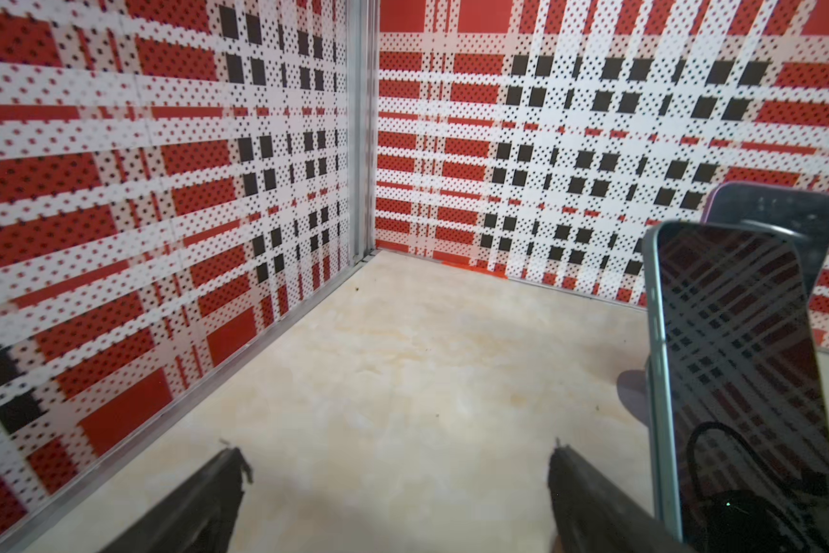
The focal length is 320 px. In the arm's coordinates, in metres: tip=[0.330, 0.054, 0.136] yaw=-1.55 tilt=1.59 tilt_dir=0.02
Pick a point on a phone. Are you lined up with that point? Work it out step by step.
Phone: at (744, 457)
Spot straight below the gripper: below the picture
Offset right in the picture ≈ 0.144 m
Offset up in the picture ≈ 0.024 m
Picture right, in the arm's axes = (cos(yaw), sin(yaw)) = (cos(-1.55), sin(-1.55)) = (0.021, -1.000)
Picture up, in the arm's axes = (-sin(yaw), cos(yaw)) = (1.000, 0.021)
Move = offset right × picture right + offset up × picture up = 0.144 × (0.021, -1.000) + 0.024 × (1.000, 0.021) = (0.027, -0.143) m
New position = tip + move = (0.330, 0.054) + (0.027, -0.143) = (0.357, -0.089) m
Length of the move = √(0.027² + (-0.143)²) = 0.146 m
Lined up (within 0.02 m)? 0.146 ≥ 0.02, so no
